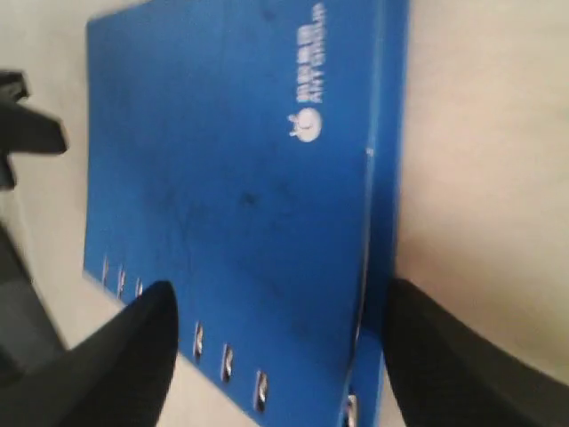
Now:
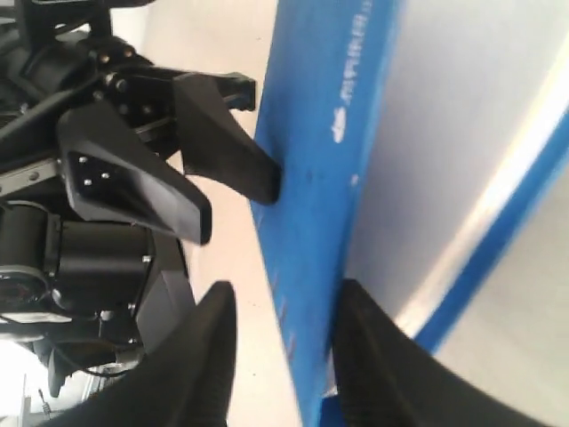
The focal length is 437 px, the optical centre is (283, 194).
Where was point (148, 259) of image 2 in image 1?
out of view
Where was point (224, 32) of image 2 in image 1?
out of view
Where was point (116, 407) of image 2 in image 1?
on the gripper
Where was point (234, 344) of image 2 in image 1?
on the gripper
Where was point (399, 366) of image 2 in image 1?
on the gripper
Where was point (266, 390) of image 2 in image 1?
hidden
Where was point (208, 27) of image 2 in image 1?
out of view
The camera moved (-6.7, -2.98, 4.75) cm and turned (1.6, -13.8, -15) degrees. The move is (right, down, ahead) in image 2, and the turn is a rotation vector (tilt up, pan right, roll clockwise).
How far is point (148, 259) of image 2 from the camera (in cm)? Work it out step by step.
Same point in image 1: out of view, so can't triangulate
Depth ≈ 46.7 cm
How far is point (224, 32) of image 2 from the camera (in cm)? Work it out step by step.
Same point in image 1: out of view, so can't triangulate
Depth ≈ 42.6 cm
